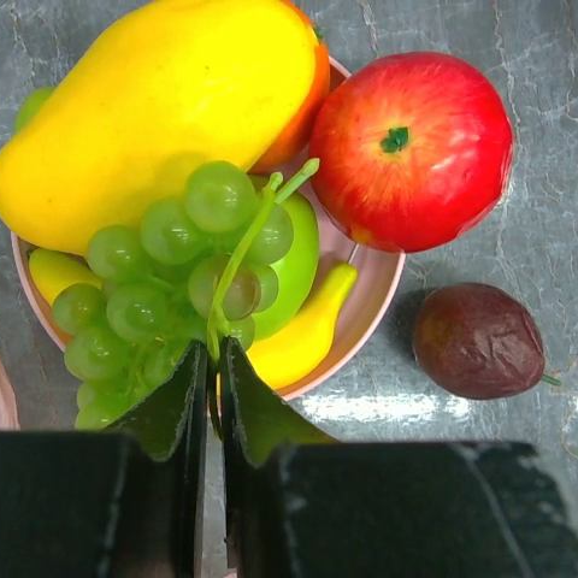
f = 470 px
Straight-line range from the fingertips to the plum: 13.5 cm.
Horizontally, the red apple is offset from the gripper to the right.
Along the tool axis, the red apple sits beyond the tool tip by 6.2 cm.
